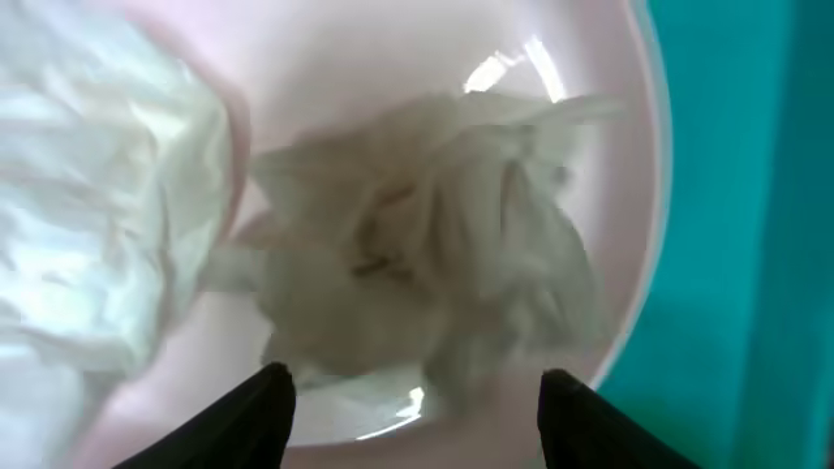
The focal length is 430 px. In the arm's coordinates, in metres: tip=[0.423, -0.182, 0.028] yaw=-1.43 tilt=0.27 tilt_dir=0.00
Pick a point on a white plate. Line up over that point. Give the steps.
White plate: at (390, 52)
Where the gripper would land: (411, 340)
Gap right in the image ≈ -0.006 m
Gap up in the image ≈ 0.077 m
Image right, in the arm's axes = (cos(yaw), sin(yaw)) = (cos(-1.43), sin(-1.43)) = (0.140, -0.990)
Image up, in the arm's axes = (-sin(yaw), cos(yaw)) = (0.990, 0.140)
Move = gap right * image right + gap up * image up = -0.006 * (0.140, -0.990) + 0.077 * (0.990, 0.140) = (0.075, 0.017) m
Target = tip + move = (0.423, -0.182) + (0.075, 0.017) = (0.498, -0.165) m
Distance to move = sqrt(0.075^2 + 0.017^2) = 0.077 m
Lined up to begin with (within 0.02 m)? 0.077 >= 0.02, so no
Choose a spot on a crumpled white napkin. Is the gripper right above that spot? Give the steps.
Crumpled white napkin: at (443, 248)
Where the gripper would land: (411, 340)
Gap right in the image ≈ 0.008 m
Gap up in the image ≈ 0.027 m
Image right, in the arm's axes = (cos(yaw), sin(yaw)) = (cos(-1.43), sin(-1.43)) = (0.140, -0.990)
Image up, in the arm's axes = (-sin(yaw), cos(yaw)) = (0.990, 0.140)
Move = gap right * image right + gap up * image up = 0.008 * (0.140, -0.990) + 0.027 * (0.990, 0.140) = (0.028, -0.004) m
Target = tip + move = (0.423, -0.182) + (0.028, -0.004) = (0.451, -0.186) m
Distance to move = sqrt(0.028^2 + (-0.004)^2) = 0.028 m
Lined up (within 0.02 m)? 0.028 >= 0.02, so no
